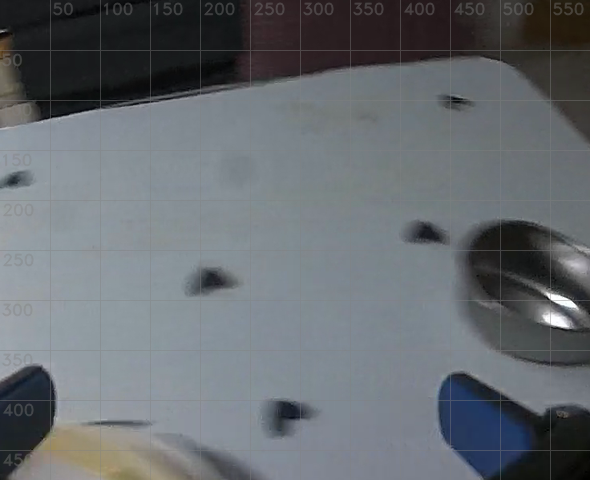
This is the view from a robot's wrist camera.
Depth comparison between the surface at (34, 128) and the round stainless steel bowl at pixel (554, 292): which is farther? the surface at (34, 128)
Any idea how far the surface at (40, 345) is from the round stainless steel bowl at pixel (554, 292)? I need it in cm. 30.8 centimeters
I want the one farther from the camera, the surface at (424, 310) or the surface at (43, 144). the surface at (43, 144)
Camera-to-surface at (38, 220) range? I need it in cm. 41.7 centimeters
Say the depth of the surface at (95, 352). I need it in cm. 33.1 centimeters
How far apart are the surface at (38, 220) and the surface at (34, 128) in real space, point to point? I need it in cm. 14.1 centimeters
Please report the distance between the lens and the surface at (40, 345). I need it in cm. 33.4 centimeters
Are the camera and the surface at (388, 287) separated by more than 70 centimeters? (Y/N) N
